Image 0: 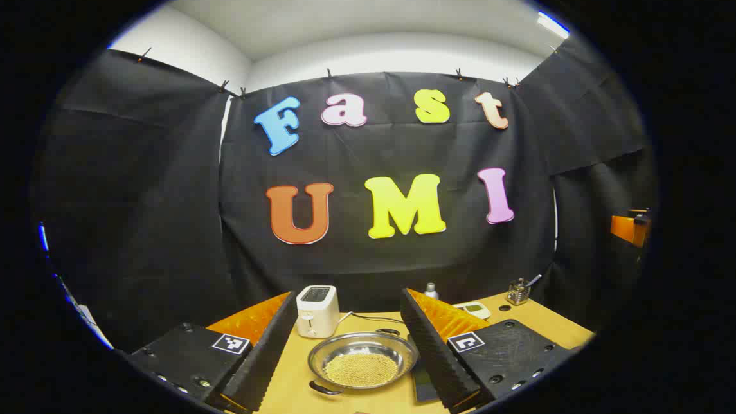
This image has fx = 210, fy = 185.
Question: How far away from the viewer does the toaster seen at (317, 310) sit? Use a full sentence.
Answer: Along the camera's viewing axis, the toaster seen at (317, 310) is 52.8 centimetres out.

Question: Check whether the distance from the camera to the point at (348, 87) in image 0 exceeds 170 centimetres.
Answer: no

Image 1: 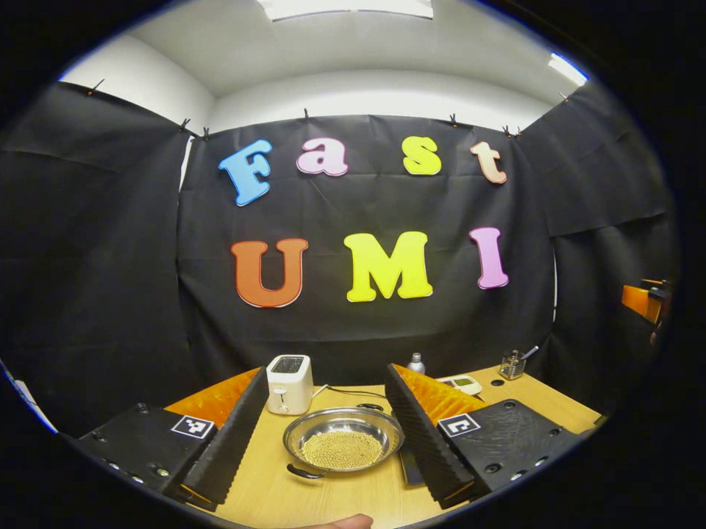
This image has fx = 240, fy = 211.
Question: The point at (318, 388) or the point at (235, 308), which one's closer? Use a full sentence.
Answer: In the comparison between the point at (235, 308) and the point at (318, 388), the closer to the camera is the point at (318, 388).

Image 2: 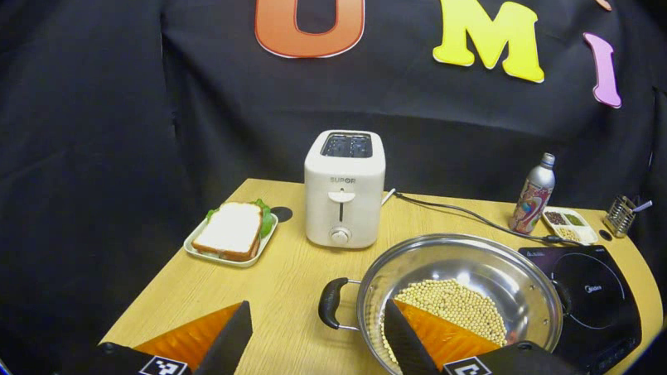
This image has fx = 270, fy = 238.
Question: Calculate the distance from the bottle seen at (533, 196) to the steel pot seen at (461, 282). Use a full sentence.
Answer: As the crow flies, the bottle seen at (533, 196) to the steel pot seen at (461, 282) is 26.3 centimetres.

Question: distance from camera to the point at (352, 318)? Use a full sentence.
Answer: From the viewpoint of this photo, the point at (352, 318) is 29.8 centimetres away.

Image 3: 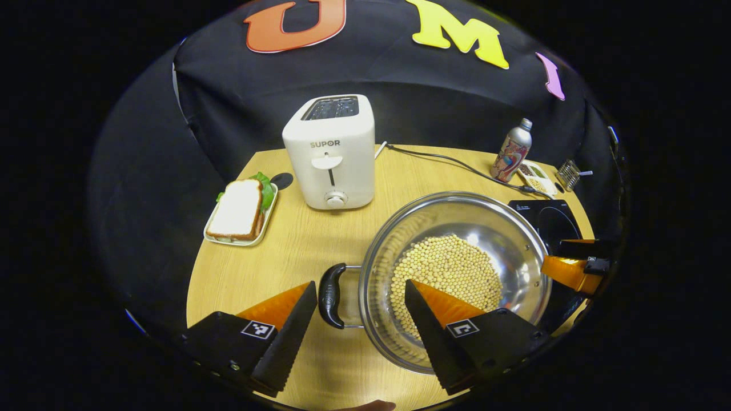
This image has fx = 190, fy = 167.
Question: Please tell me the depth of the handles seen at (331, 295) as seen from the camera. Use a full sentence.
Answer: The distance from the camera to the handles seen at (331, 295) is 16.4 centimetres.

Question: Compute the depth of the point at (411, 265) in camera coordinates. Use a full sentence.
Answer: In camera coordinates, the point at (411, 265) has a depth of 23.8 centimetres.

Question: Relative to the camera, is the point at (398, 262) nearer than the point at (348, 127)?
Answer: no

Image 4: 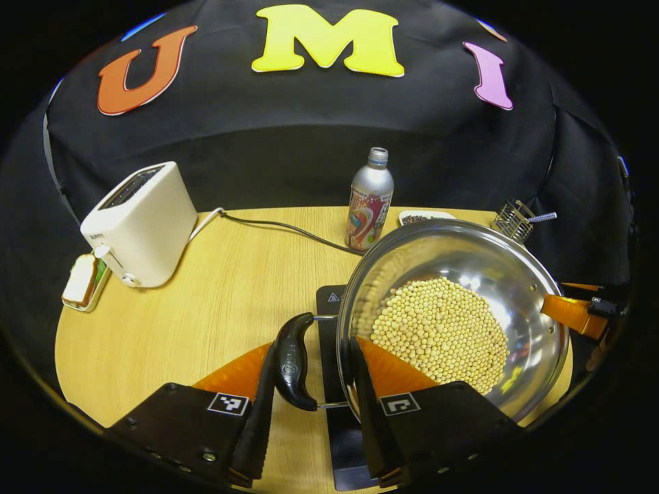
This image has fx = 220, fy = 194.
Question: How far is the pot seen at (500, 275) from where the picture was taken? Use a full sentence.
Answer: The estimated depth of the pot seen at (500, 275) from the camera is 21.6 centimetres.

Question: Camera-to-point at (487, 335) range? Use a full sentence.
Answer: The estimated depth of the point at (487, 335) from the camera is 18.9 centimetres.

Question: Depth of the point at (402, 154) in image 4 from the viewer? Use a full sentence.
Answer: The distance from the camera to the point at (402, 154) in image 4 is 52.0 centimetres.

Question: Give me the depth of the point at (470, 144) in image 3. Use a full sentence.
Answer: The camera depth at the point at (470, 144) in image 3 is 54.7 centimetres.

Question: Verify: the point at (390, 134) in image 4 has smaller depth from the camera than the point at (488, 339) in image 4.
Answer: no

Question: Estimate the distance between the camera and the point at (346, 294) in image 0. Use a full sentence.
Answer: The z-distance from the camera to the point at (346, 294) in image 0 is 86.3 centimetres.

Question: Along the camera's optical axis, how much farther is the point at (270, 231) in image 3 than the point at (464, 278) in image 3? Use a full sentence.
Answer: Behind the point at (464, 278) in image 3, at a greater camera distance, sits the point at (270, 231) in image 3, by 6.0 centimetres.

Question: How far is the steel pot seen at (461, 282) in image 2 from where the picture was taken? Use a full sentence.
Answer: The image puts the steel pot seen at (461, 282) in image 2 at a depth of 33.4 centimetres.

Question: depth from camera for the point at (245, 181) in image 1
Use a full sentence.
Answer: The point at (245, 181) in image 1 sits 92.2 centimetres from the camera.

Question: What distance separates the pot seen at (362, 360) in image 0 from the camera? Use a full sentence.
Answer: The camera is separated from the pot seen at (362, 360) in image 0 by 41.0 centimetres.

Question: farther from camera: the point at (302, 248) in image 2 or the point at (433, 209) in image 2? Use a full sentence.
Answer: From the camera's viewpoint, the farther of the point at (302, 248) in image 2 and the point at (433, 209) in image 2 is the point at (433, 209) in image 2.

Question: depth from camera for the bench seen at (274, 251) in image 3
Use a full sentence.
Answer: The camera's distance to the bench seen at (274, 251) in image 3 comes out to 25.1 centimetres.

